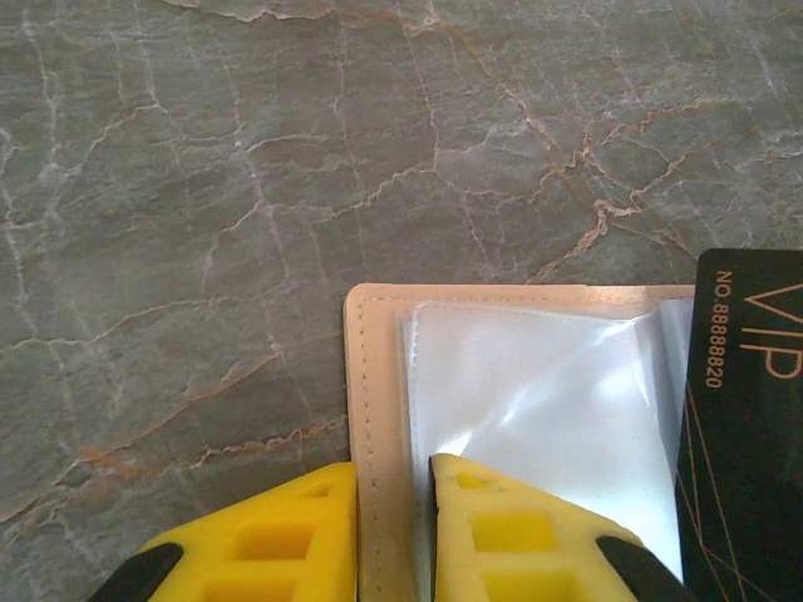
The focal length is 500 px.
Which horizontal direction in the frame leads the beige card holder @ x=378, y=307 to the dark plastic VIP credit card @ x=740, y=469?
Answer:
Right.
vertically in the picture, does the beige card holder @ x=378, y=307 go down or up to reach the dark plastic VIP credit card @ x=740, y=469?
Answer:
Down.
